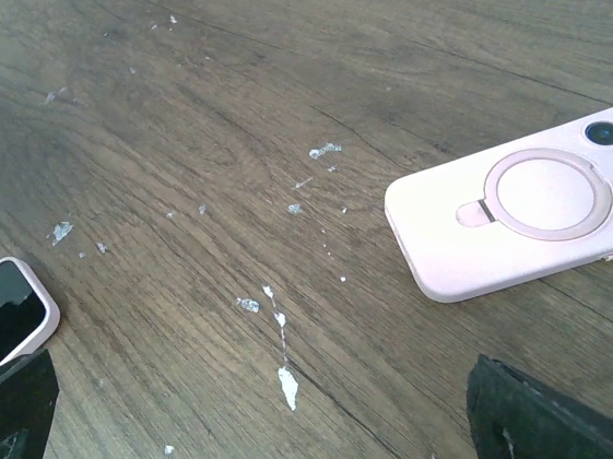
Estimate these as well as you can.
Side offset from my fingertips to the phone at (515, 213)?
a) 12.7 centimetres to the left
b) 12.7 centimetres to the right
b)
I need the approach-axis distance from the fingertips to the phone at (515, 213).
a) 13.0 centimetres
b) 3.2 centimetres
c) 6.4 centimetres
a)
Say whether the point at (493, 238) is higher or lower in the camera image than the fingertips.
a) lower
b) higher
b)
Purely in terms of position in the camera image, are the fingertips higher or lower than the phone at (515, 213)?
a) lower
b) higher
a)
